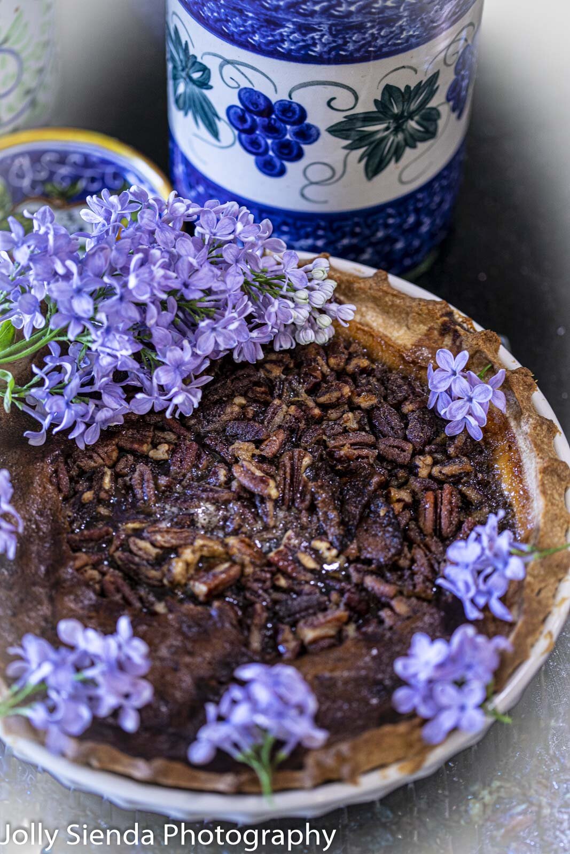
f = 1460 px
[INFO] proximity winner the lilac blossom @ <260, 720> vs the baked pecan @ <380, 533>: the lilac blossom
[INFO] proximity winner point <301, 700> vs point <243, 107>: point <301, 700>
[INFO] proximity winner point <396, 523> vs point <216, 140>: point <396, 523>
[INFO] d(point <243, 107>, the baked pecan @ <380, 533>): 0.233 m
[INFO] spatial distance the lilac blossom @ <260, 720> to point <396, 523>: 0.125 m
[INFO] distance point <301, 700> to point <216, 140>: 0.330 m
